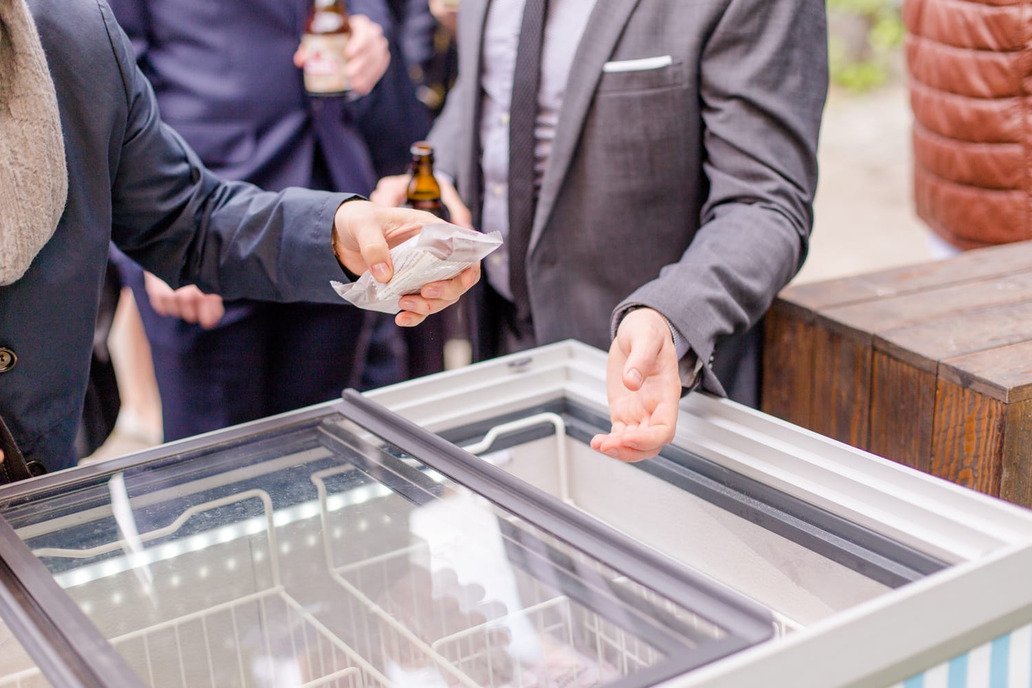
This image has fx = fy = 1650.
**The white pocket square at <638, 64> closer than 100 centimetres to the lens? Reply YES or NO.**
NO

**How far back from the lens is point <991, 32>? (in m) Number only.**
2.240

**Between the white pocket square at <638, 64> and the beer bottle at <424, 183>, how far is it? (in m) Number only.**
0.303

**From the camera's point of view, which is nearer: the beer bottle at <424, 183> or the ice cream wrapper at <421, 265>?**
ice cream wrapper

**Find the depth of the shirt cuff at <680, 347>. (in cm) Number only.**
165.3

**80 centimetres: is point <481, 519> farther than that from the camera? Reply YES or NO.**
YES

